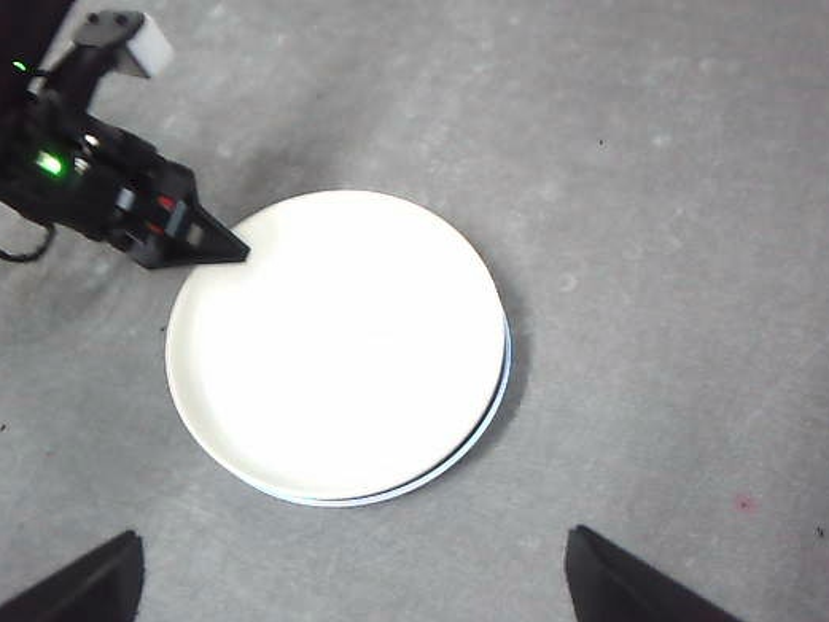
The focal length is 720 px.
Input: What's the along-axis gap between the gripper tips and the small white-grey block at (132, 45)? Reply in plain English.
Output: In the gripper's forward direction, the gap from the tips to the small white-grey block at (132, 45) measures 30.6 centimeters.
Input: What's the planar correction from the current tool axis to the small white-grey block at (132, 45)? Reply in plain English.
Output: Pointing the fingers straight at the small white-grey block at (132, 45) calls for a shift of 11.5 centimeters left and 9.8 centimeters up.
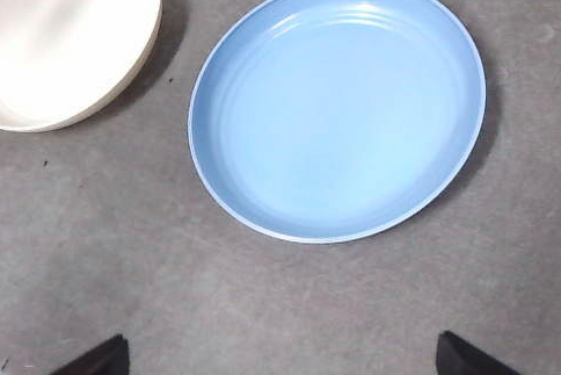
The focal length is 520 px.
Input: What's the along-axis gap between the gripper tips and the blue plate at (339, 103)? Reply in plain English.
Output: In the gripper's forward direction, the gap from the tips to the blue plate at (339, 103) measures 27.2 centimeters.
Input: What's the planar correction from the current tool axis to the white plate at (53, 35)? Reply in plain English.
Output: Pointing the fingers straight at the white plate at (53, 35) calls for a shift of 20.1 centimeters left and 6.0 centimeters up.
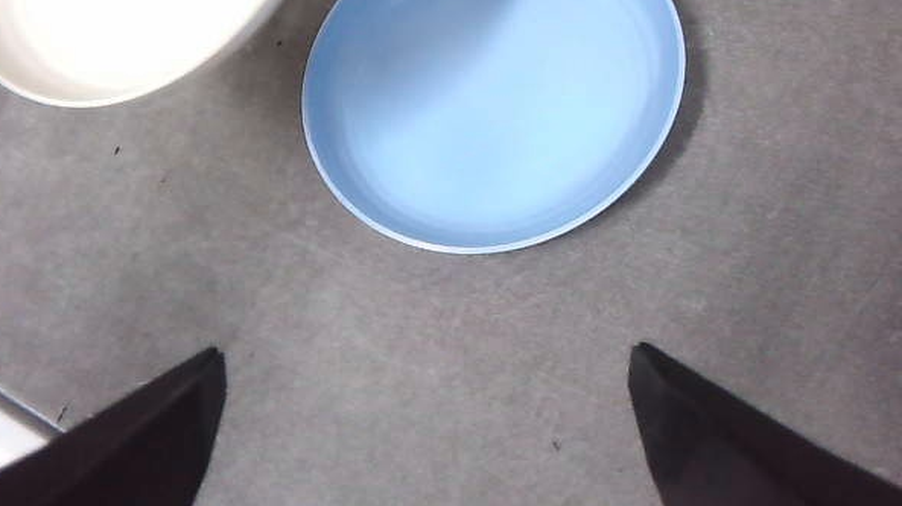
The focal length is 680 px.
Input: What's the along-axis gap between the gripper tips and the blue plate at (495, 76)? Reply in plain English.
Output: In the gripper's forward direction, the gap from the tips to the blue plate at (495, 76) measures 27.1 centimeters.
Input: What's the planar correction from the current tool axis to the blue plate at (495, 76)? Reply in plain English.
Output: Pointing the fingers straight at the blue plate at (495, 76) calls for a shift of 3.7 centimeters right and 0.1 centimeters up.
